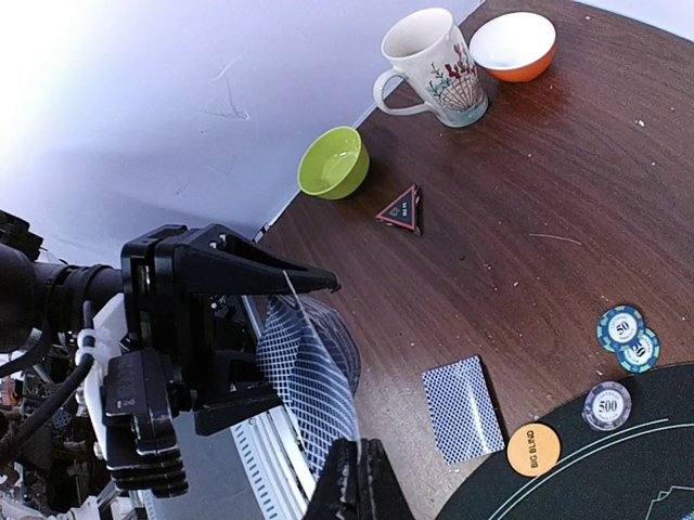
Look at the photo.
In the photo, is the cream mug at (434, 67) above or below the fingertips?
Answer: above
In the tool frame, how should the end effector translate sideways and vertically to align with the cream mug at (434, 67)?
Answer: 87 millimeters right, 134 millimeters up
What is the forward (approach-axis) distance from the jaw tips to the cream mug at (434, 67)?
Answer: 347 millimeters
